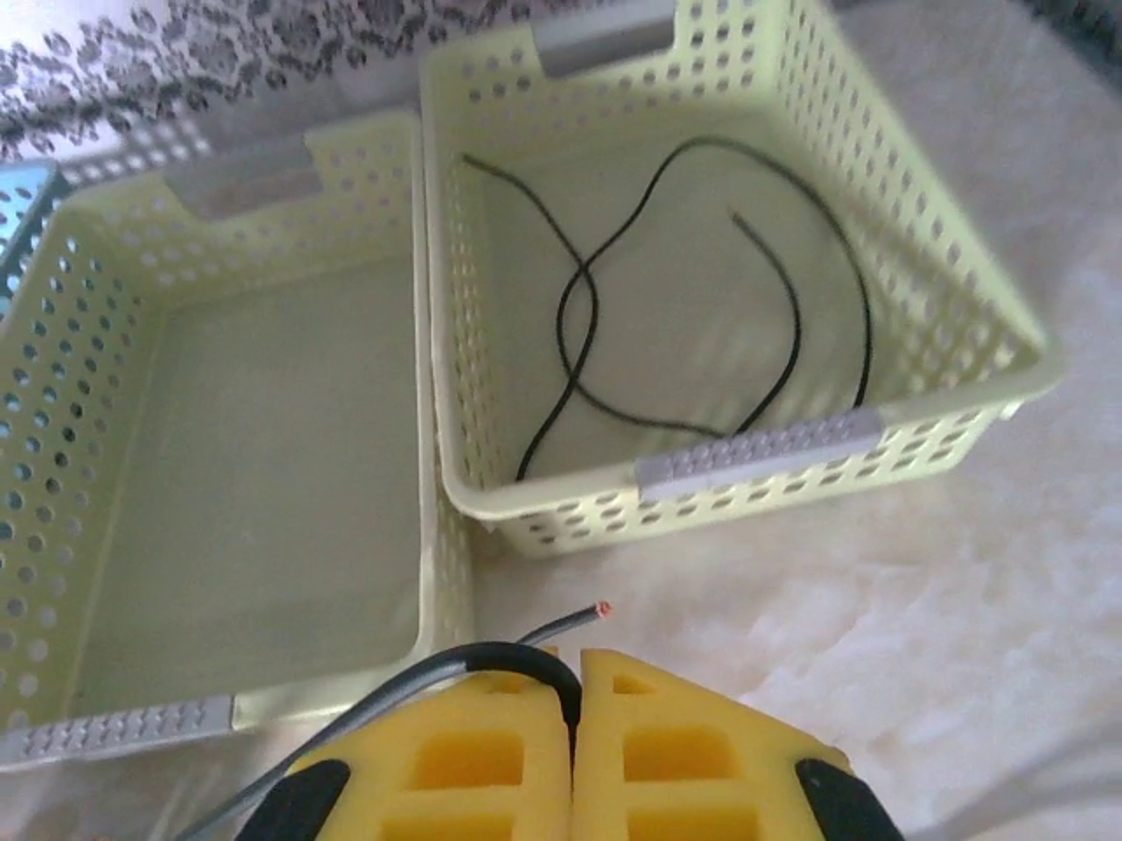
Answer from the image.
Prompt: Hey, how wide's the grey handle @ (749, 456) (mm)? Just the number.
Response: 15

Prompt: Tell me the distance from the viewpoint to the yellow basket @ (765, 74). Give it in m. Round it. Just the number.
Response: 0.41

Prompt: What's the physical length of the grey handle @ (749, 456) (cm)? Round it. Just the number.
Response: 8

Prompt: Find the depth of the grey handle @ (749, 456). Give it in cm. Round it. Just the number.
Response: 22

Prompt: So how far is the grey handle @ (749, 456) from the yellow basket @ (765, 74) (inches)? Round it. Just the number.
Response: 12

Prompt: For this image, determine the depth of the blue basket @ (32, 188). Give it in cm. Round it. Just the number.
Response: 41

